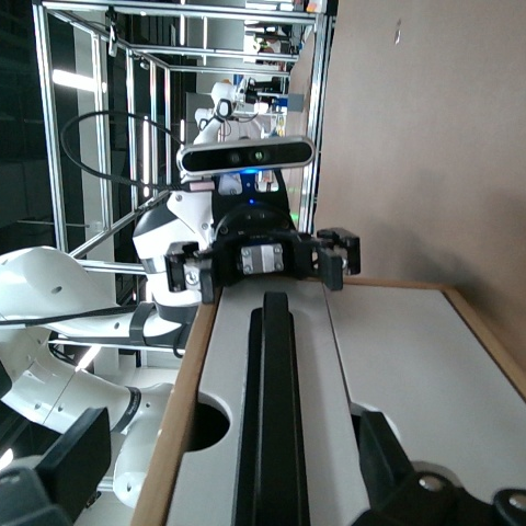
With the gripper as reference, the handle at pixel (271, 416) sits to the right.
